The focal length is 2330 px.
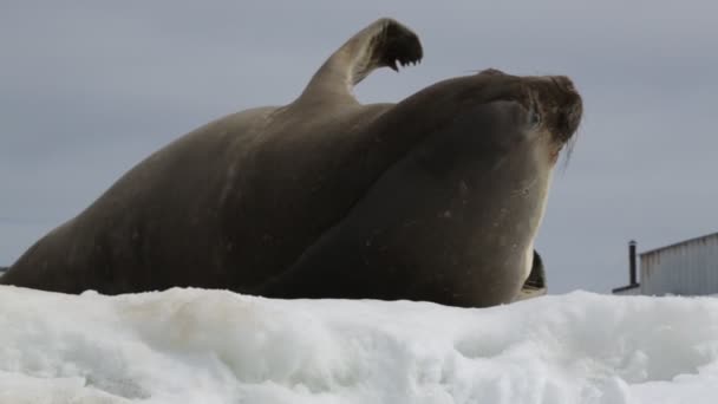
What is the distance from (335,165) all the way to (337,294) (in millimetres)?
473

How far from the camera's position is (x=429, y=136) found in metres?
7.83

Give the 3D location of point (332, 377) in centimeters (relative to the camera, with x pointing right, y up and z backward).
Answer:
(-5, -34, -448)

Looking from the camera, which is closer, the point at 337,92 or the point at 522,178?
the point at 522,178

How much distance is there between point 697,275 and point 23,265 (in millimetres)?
35497

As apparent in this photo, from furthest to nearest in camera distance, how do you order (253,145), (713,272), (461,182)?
(713,272) > (253,145) > (461,182)

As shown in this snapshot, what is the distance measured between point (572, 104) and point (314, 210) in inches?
40.2

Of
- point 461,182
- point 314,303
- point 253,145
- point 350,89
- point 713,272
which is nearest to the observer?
point 314,303

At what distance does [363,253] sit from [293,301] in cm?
268

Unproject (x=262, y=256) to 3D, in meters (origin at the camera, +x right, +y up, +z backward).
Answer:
(-0.36, -0.20, -8.60)

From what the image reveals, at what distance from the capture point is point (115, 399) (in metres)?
3.96

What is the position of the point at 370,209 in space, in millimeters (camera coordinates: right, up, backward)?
(39, -26, -7992)

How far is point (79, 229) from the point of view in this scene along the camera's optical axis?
11.0 m

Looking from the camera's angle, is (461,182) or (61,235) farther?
(61,235)

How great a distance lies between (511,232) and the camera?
8008mm

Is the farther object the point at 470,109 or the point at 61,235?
the point at 61,235

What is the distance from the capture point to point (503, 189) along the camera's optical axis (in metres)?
7.76

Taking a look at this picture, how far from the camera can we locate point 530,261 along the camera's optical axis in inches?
356

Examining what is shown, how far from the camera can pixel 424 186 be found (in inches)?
308

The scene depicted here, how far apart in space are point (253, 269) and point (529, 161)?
136 centimetres

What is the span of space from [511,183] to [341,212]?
700 mm

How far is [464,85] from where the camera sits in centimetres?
790

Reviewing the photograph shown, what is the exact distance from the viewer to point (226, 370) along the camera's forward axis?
14.3 ft
